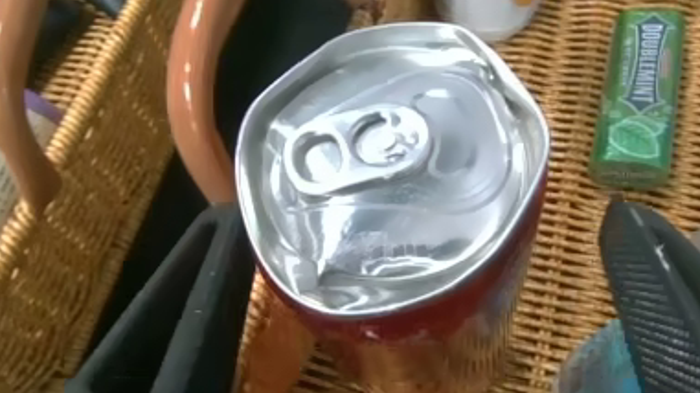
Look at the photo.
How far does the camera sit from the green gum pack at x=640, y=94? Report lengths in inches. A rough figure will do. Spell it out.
Ten inches
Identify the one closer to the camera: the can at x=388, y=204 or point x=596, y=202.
The can at x=388, y=204
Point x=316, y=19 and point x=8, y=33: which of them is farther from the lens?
Point x=316, y=19
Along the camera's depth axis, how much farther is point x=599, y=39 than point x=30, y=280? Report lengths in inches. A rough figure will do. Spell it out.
Three inches
